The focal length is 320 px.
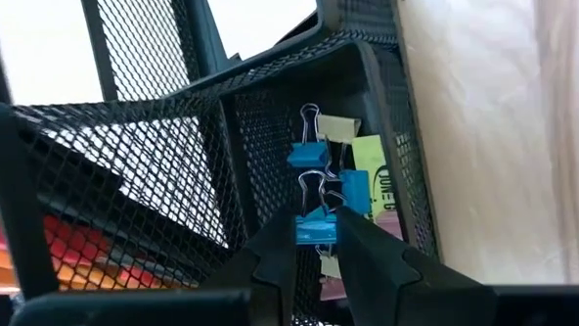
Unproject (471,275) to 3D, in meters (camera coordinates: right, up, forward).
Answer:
(0.061, -0.037, 0.105)

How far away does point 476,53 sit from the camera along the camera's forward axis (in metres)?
0.093

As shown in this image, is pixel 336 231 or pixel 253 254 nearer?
pixel 253 254

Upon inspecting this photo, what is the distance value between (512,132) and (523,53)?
22 mm

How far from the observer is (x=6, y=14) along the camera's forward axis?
0.338 meters

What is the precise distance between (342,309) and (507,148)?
0.299ft

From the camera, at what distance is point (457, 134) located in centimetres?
10.0

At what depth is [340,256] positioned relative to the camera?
0.096m

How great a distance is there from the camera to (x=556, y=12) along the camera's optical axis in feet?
0.266

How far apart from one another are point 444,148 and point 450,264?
1.59 inches

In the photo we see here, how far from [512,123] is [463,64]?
2.2 centimetres

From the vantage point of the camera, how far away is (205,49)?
0.157 m

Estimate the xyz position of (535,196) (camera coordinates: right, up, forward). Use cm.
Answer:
(7.0, -1.0, 9.1)

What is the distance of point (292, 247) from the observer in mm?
76

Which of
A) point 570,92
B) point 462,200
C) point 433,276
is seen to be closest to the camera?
point 433,276

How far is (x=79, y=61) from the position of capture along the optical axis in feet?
0.837

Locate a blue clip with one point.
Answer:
(318, 226)

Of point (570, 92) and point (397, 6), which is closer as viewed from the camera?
point (570, 92)
